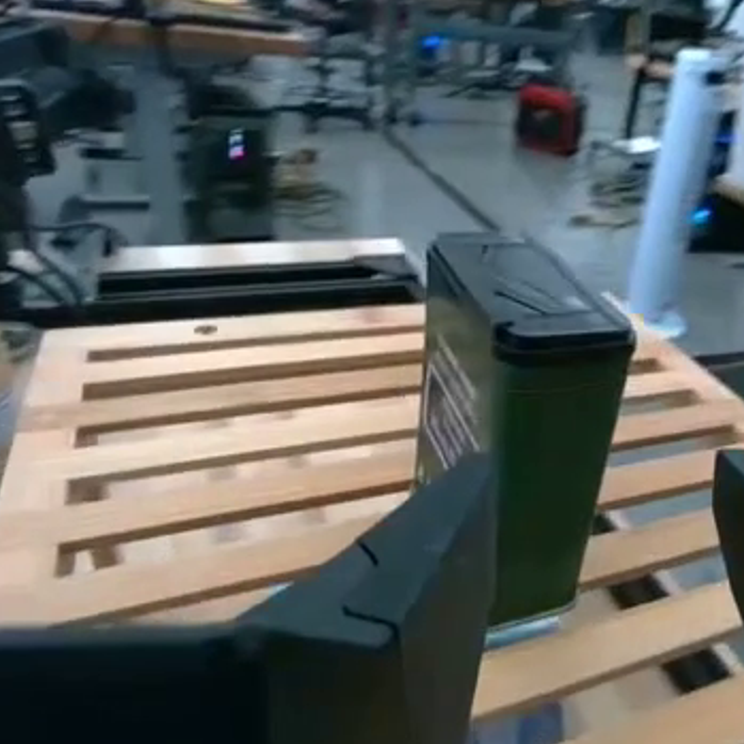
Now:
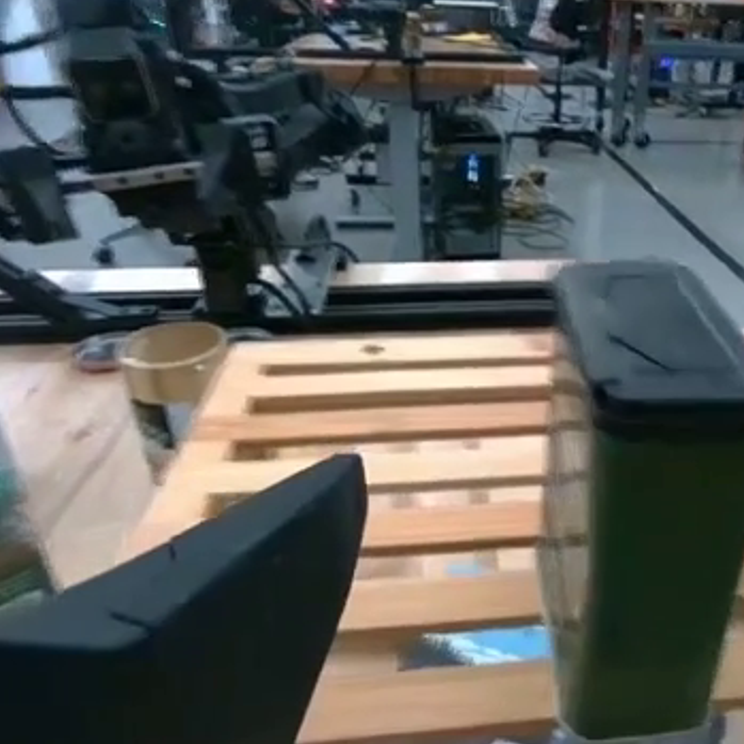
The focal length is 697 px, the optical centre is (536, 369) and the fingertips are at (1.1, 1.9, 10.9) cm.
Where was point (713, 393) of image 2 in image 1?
[583, 329]
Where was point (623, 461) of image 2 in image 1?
[520, 385]
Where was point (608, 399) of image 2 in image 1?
[508, 337]
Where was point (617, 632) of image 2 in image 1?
[514, 533]
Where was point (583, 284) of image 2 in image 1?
[460, 252]
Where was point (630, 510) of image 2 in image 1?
[528, 428]
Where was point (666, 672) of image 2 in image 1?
[545, 569]
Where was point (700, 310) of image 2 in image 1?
[556, 269]
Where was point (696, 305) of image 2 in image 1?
[552, 266]
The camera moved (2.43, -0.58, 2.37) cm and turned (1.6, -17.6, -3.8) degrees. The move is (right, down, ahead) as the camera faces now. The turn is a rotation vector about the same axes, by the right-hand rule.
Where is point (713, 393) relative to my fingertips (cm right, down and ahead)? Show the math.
Same point in image 1: (583, 329)
Lens distortion: small
Corrected for the turn = (583, 329) rotated by (-1.6, 17.6, 3.8) degrees = (812, 357)
Shift in x = 812 - 713 = 99 px
Pixels from centre = 812 - 536 = 276 px
Depth = (focal length × move right - pixels from centre × move ahead) / shift = (697 × 2.43 - 276 × 2.37) / 99 = (1693.71 - 654.12) / 99 = 1039.59 / 99 = 10.5 cm
Right of the camera = (x - centre x) × depth / focal length = (713 - 536) × 10.5 / 697 = 2.7 cm
Down from the camera = (y - centre y) × depth / focal length = (393 - 369) × 10.5 / 697 = 0.4 cm
Offset = (right, down, depth) - fingertips = (2.7, 0.4, 10.5) - (1.1, 1.9, 10.9) = (1.6, -1.5, -0.4) cm
Is that point where the fingertips would close? maybe
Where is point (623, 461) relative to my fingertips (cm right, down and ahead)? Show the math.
Same point in image 1: (520, 385)
Lens distortion: small
Corrected for the turn = (520, 385) rotated by (-1.6, 17.6, 3.8) degrees = (738, 412)
Shift in x = 738 - 623 = 115 px
Pixels from centre = 738 - 536 = 202 px
Depth = (focal length × move right - pixels from centre × move ahead) / shift = (697 × 2.43 - 202 × 2.37) / 115 = (1693.71 - 478.74) / 115 = 1214.97 / 115 = 10.6 cm
Right of the camera = (x - centre x) × depth / focal length = (623 - 536) × 10.6 / 697 = 1.3 cm
Down from the camera = (y - centre y) × depth / focal length = (461 - 369) × 10.6 / 697 = 1.4 cm
Offset = (right, down, depth) - fingertips = (1.3, 1.4, 10.6) - (1.1, 1.9, 10.9) = (0.2, -0.5, -0.3) cm
Is that point where the fingertips would close? yes
